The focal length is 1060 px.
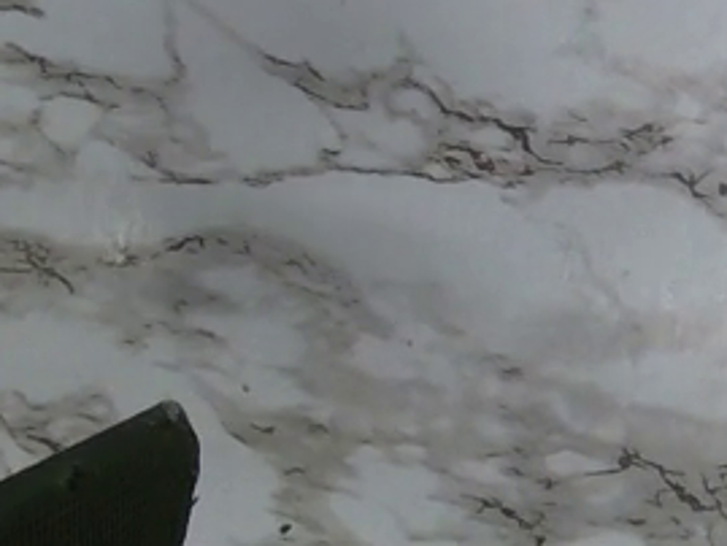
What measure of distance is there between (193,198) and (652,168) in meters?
0.093

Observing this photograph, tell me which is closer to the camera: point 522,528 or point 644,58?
point 644,58

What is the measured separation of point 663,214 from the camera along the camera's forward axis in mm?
219

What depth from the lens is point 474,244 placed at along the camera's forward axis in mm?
220

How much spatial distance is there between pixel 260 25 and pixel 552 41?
0.056 meters

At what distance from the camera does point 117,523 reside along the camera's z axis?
12.8 cm

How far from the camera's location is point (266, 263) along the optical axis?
0.724 feet

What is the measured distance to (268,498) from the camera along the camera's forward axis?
0.237 m

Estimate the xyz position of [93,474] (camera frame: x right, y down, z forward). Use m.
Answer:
(-0.029, 0.022, 0.123)

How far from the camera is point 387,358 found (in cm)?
22.8

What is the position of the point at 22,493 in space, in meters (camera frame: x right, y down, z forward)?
(-0.034, 0.022, 0.113)

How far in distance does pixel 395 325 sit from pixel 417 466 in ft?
0.111

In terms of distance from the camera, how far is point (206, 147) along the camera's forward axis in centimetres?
21.3

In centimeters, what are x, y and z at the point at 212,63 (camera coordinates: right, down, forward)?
(-2.8, -3.9, 20.8)

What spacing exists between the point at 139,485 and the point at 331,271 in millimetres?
93

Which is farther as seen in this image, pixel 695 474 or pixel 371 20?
pixel 695 474

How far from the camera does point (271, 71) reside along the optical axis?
20.9cm

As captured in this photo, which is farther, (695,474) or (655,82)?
(695,474)

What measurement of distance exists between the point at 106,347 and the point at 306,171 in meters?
0.054

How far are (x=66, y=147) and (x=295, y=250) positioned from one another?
0.153 feet

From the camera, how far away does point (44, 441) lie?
232 mm
